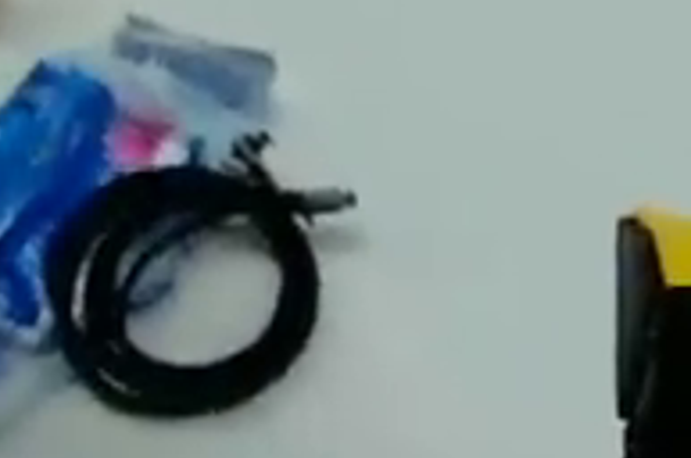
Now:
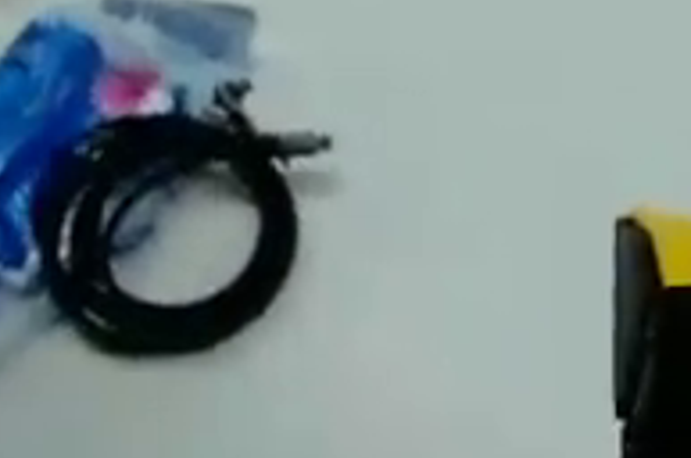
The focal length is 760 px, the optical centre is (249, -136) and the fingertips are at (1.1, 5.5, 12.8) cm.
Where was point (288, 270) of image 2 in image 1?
[310, 332]
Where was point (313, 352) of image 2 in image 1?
[334, 405]
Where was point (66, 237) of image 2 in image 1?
[79, 294]
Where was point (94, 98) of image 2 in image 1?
[108, 149]
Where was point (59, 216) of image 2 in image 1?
[72, 271]
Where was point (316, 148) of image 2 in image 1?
[341, 205]
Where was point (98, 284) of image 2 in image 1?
[113, 344]
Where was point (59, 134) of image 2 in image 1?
[71, 186]
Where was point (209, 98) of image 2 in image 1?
[227, 150]
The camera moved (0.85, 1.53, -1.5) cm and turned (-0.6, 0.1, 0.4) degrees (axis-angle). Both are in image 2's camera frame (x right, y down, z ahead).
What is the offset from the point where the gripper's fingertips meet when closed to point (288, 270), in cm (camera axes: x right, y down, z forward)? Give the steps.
Match in image 1: (310, 332)
Lens distortion: too large to triangulate
Depth by eye ≈ 26.7 cm
Right of the camera ≈ 1.5 cm
Down from the camera ≈ 15.9 cm
Offset = (right, down, depth) − fingertips = (1.5, 15.9, 26.7) − (1.1, 5.5, 12.8) = (0.4, 10.4, 13.9) cm
Is that point where the fingertips would close? no
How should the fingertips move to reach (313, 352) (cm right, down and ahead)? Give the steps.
Match in image 1: (334, 405)
Lens distortion: too large to triangulate
Depth by eye ≈ 24.1 cm
Right of the camera ≈ 2.4 cm
Down from the camera ≈ 18.2 cm
Offset = (right, down, depth) − fingertips = (2.4, 18.2, 24.1) − (1.1, 5.5, 12.8) = (1.3, 12.7, 11.3) cm
Is that point where the fingertips would close? no
